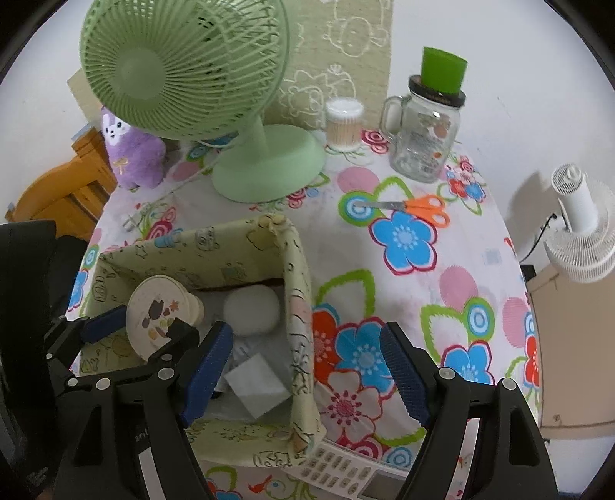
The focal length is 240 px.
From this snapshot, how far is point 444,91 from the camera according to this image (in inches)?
6.92

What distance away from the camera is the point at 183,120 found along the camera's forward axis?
6.14 inches

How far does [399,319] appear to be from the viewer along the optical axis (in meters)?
0.217

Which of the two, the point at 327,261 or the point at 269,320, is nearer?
the point at 269,320

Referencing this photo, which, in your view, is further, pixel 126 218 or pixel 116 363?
pixel 126 218

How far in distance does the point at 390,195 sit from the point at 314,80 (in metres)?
0.223

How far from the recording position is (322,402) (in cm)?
18.9

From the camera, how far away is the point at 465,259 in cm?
23.8

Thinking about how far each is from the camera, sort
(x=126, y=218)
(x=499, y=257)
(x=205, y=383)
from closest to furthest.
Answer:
(x=205, y=383) < (x=499, y=257) < (x=126, y=218)

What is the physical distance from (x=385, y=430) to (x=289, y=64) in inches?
18.93

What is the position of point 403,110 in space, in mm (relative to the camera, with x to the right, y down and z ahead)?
(121, -188, 229)

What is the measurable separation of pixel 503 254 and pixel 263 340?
0.316 metres

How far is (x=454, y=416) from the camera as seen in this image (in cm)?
5.0

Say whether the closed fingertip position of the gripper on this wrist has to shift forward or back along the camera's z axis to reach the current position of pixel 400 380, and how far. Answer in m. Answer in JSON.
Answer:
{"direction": "back", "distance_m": 0.041}

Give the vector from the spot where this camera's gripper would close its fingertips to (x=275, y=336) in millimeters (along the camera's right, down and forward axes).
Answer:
(-29, 32, 83)

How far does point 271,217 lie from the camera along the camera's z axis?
0.521 feet

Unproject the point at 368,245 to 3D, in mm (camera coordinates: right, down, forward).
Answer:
(69, -19, 258)

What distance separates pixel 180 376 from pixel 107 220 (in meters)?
0.448

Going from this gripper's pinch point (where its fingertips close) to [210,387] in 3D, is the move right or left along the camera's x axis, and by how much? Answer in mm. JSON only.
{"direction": "left", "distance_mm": 40}

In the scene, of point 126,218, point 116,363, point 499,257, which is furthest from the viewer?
point 126,218

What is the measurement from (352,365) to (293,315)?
0.362ft

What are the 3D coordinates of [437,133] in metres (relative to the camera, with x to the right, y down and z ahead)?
(0.157, -0.155, 0.219)

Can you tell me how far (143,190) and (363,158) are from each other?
0.395 metres

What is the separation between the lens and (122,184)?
339 mm

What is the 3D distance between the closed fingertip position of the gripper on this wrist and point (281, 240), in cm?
6.1

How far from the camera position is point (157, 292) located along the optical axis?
170mm

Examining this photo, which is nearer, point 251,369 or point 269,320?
point 251,369
